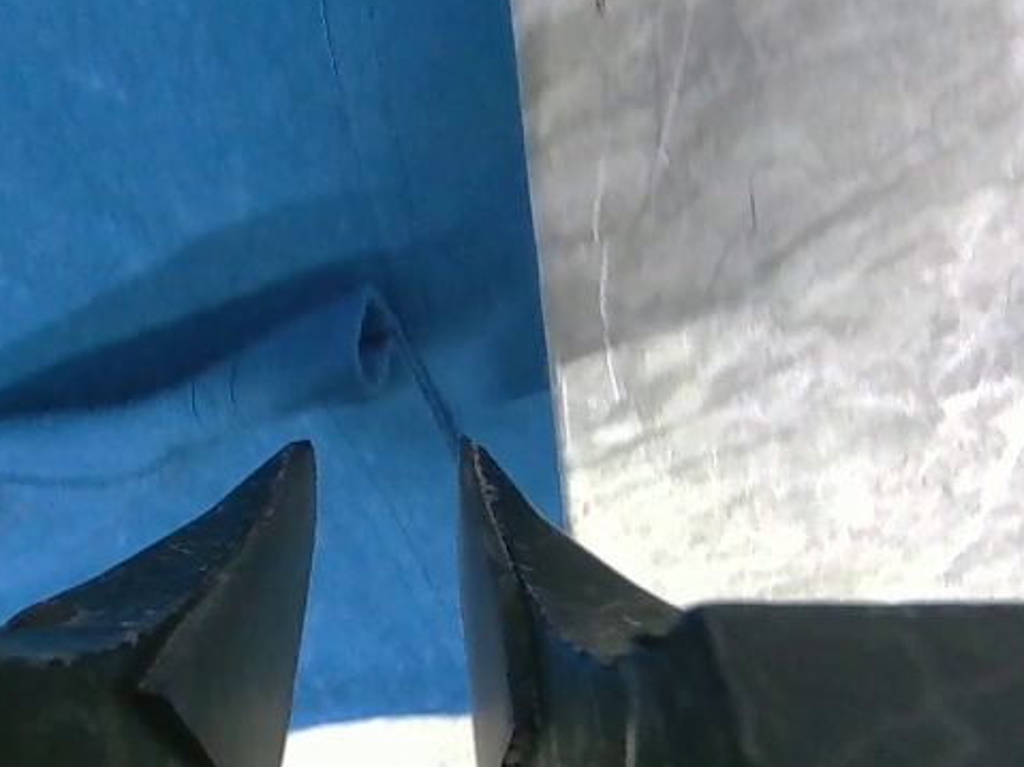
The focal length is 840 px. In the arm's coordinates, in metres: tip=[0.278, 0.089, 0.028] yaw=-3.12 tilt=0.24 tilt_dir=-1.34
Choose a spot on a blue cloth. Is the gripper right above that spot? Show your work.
Blue cloth: pixel (118, 161)
Going straight down, the gripper lands at: (390, 404)
Offset right in the image ~ -0.043 m
Offset up in the image ~ 0.050 m
Image right, in the arm's axes = (cos(yaw), sin(yaw)) = (cos(-3.12), sin(-3.12)) = (-1.000, -0.022)
Image up, in the arm's axes = (-sin(yaw), cos(yaw)) = (0.022, -1.000)
Move = offset right * image right + offset up * image up = -0.043 * (-1.000, -0.022) + 0.050 * (0.022, -1.000) = (0.044, -0.049) m
Target = tip + move = (0.278, 0.089) + (0.044, -0.049) = (0.322, 0.040) m
Distance to move = sqrt(0.044**2 + (-0.049)**2) = 0.066 m
Lined up (within 0.02 m)? 0.066 >= 0.02, so no
